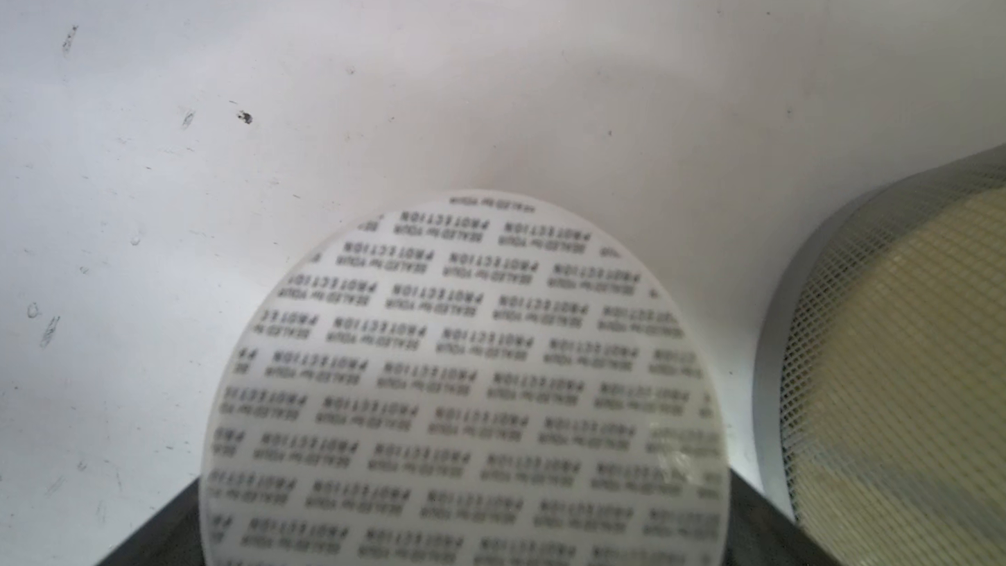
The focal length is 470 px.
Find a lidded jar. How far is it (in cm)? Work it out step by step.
Pixel: (466, 424)
Opposite edges: (211, 417), (720, 417)
Apparent span = 720 - 211 = 509 px
Real span ≈ 7.8 cm
Depth = focal length · real span / apparent span = 470 · 7.8 / 509 = 7.2 cm
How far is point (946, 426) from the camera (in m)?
0.123
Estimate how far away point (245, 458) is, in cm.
6.9
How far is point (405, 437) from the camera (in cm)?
7.0
